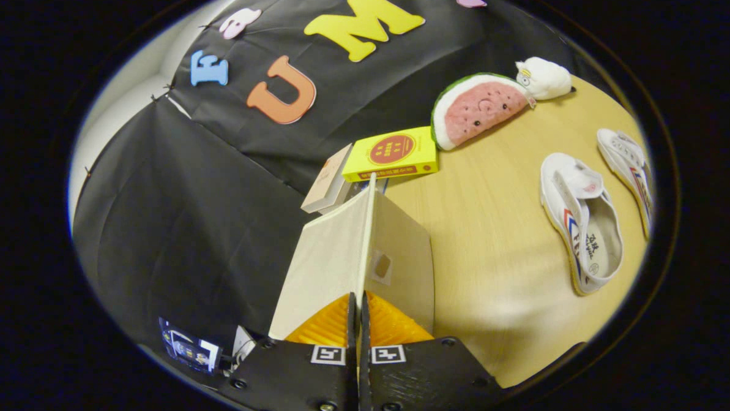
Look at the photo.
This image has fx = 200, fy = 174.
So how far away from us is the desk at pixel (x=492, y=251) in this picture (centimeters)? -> 25.0 cm.
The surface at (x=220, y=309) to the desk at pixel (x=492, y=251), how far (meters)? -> Just about 1.120 m.
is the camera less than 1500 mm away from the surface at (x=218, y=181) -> yes
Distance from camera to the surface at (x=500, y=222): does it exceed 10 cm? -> yes
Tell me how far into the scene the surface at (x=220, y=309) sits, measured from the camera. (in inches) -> It's 25.1 in away.
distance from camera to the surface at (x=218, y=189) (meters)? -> The depth is 0.789 m.
